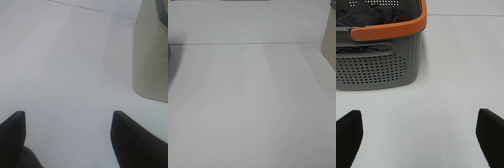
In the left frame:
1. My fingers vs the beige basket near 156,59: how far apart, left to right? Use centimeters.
Close to 17.4 centimeters right.
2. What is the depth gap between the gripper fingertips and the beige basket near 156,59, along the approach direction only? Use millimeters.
Around 227 millimeters forward.
